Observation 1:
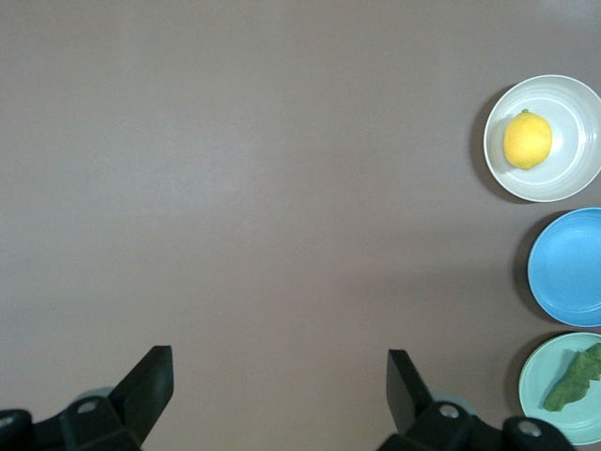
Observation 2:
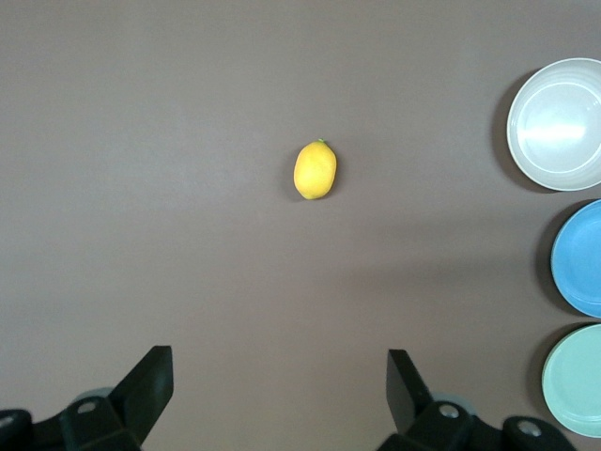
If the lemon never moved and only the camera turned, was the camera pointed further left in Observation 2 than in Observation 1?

no

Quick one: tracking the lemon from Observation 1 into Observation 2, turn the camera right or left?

left

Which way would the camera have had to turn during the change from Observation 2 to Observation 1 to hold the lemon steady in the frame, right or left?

right

